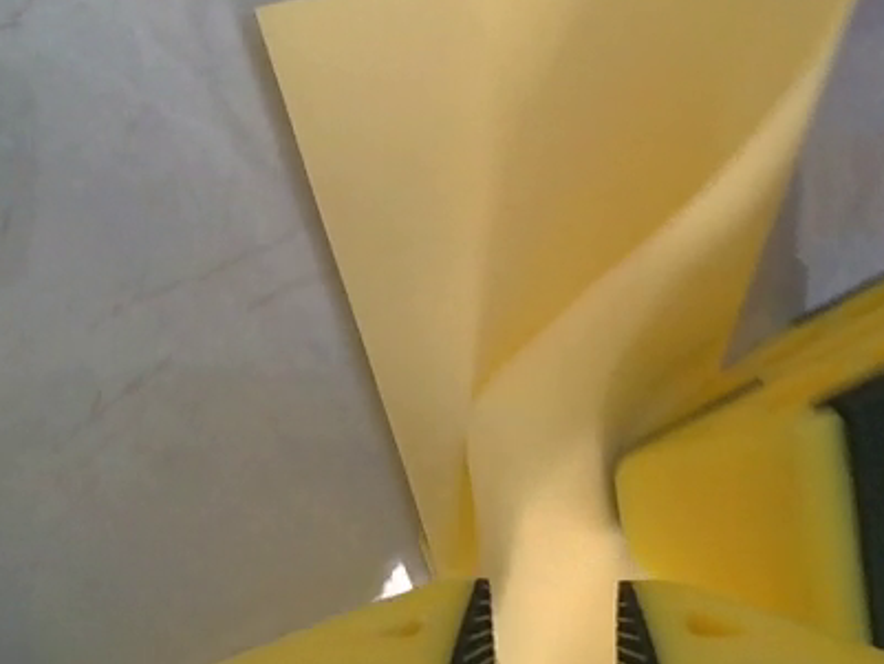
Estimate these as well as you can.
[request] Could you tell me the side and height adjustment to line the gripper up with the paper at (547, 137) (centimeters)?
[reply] 0.1 centimeters to the left, then 4.3 centimeters up
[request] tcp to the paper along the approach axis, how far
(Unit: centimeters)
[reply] 3.5 centimeters
